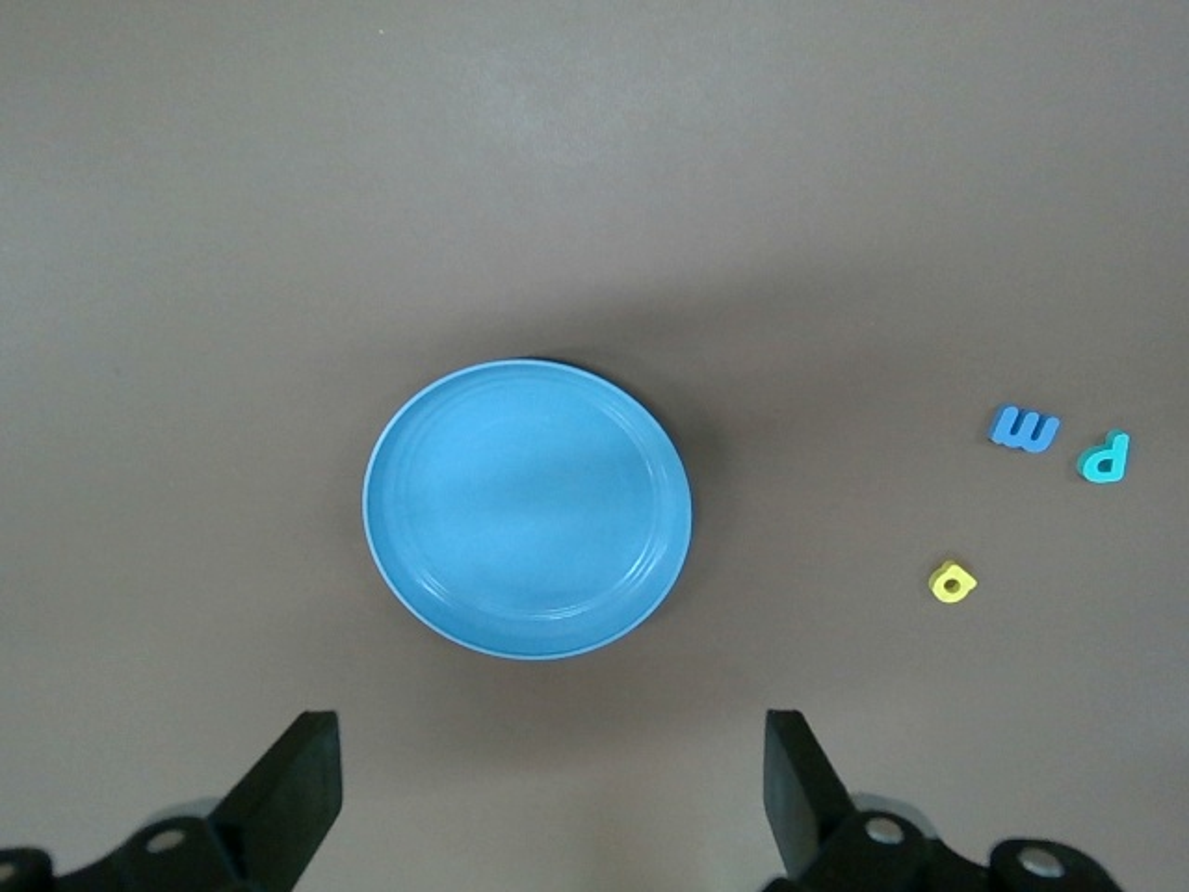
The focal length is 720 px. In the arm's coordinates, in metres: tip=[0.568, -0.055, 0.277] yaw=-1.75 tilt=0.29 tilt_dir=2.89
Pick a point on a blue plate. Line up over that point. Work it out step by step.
Blue plate: pixel (530, 515)
Where the gripper would land: (590, 392)
Offset right in the picture ≈ -0.039 m
Offset up in the picture ≈ -0.081 m
Picture right, in the arm's axes = (cos(yaw), sin(yaw)) = (cos(-1.75), sin(-1.75)) = (-0.178, -0.984)
Picture up, in the arm's axes = (-sin(yaw), cos(yaw)) = (0.984, -0.178)
Move = offset right × picture right + offset up × picture up = -0.039 × (-0.178, -0.984) + (-0.081) × (0.984, -0.178) = (-0.073, 0.053) m
Goal = tip + move = (0.568, -0.055) + (-0.073, 0.053) = (0.495, -0.002) m
Distance to move = √((-0.073)² + 0.053²) = 0.090 m
Lined up already (within 0.02 m)? 0.090 ≥ 0.02, so no
